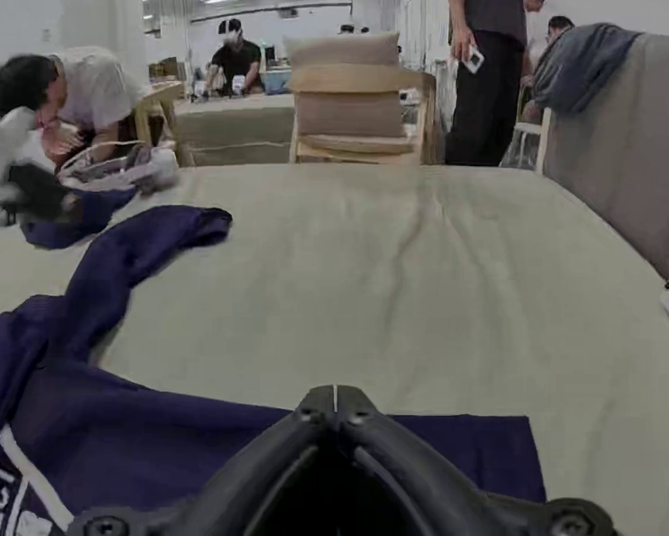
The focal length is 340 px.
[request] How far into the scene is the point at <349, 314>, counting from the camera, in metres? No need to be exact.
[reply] 0.35
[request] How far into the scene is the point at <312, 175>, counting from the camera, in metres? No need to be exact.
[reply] 0.73
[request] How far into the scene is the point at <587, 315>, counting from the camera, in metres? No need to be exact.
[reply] 0.32
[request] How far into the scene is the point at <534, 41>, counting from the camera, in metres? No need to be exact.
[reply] 1.85
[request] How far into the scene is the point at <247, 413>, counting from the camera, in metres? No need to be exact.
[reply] 0.23
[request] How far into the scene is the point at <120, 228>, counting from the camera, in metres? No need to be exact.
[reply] 0.42
